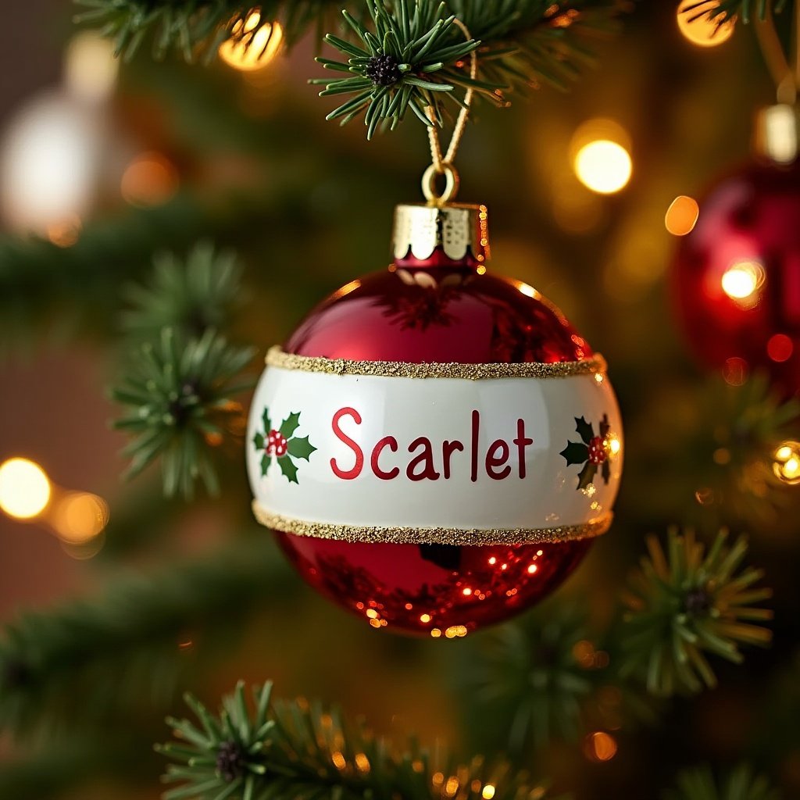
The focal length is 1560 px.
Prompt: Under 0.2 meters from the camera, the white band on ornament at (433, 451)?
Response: No

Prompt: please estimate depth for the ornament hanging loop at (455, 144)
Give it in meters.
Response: About 0.345 meters

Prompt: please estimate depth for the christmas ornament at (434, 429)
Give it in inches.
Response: About 12.6 inches

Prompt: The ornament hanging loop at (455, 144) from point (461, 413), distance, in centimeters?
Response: About 6.4 centimeters

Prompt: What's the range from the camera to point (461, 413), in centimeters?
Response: About 32.1 centimeters

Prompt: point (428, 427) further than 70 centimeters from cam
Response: No

